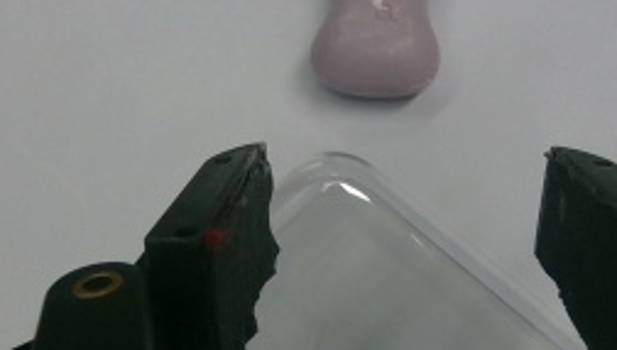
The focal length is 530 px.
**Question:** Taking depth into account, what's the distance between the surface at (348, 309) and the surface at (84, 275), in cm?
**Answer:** ~12.1 cm.

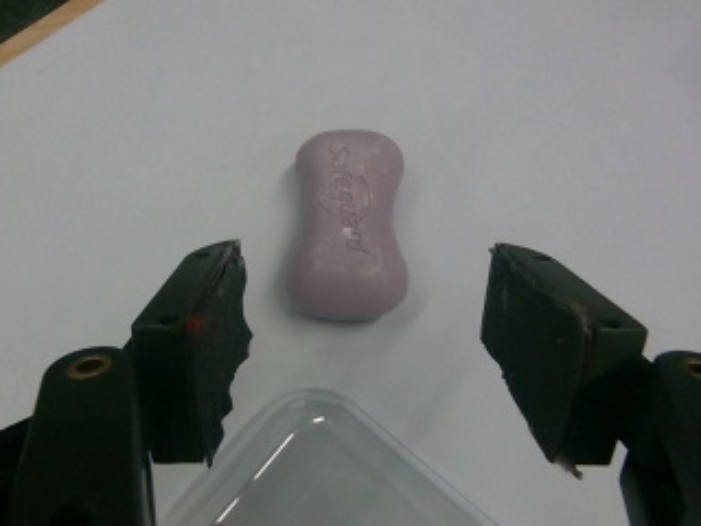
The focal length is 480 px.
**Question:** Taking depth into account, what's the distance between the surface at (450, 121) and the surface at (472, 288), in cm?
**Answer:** ~10.0 cm.

